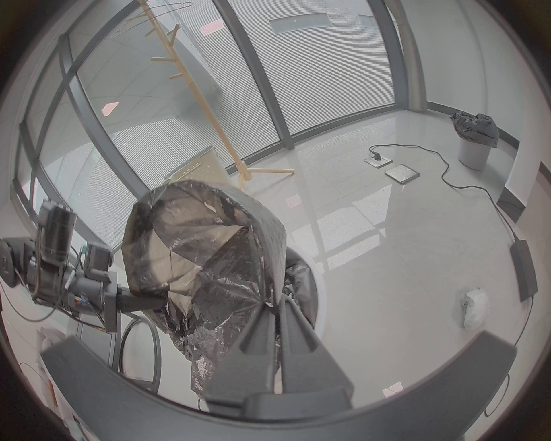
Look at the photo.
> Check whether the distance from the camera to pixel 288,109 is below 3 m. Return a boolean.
True
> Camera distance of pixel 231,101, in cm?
97.4
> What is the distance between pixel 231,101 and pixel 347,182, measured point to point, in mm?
1097
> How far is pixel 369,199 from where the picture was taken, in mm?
537
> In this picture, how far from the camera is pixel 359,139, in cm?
90.1
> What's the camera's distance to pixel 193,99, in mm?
889
